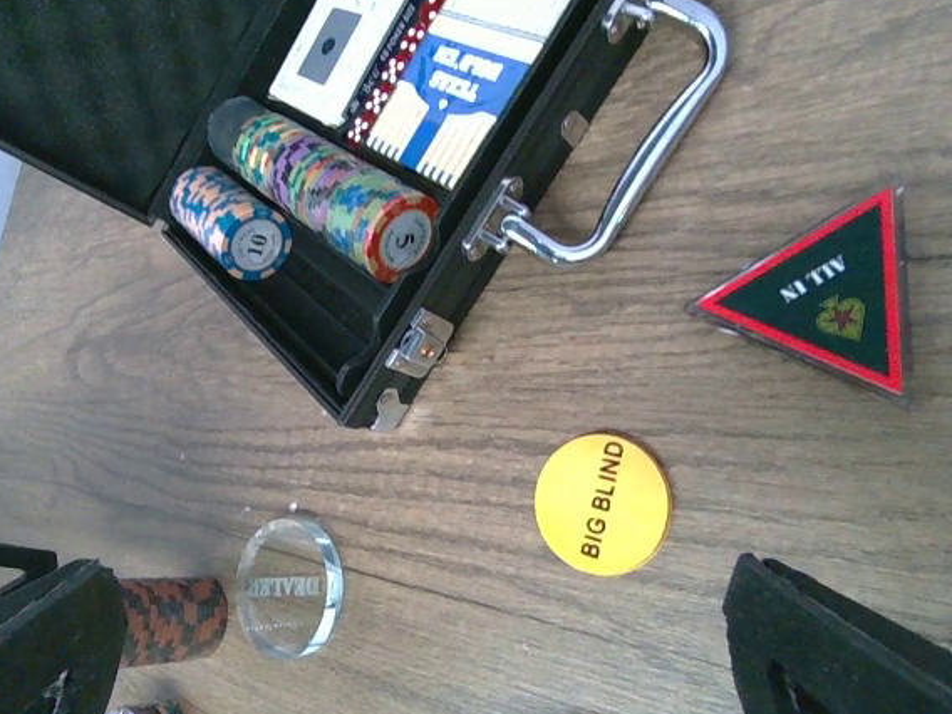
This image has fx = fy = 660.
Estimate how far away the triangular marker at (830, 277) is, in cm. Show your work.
Real size ≈ 4.9 cm
Edges: (797, 356), (863, 202)
Size in pixels = √((863 - 797)² + (356 - 202)²) = 168 px
Distance = focal length × real size / size in pixels = 660 × 4.9 / 168 = 19.3 cm
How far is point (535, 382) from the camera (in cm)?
25.2
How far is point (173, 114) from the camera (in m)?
0.375
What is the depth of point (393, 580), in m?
0.271
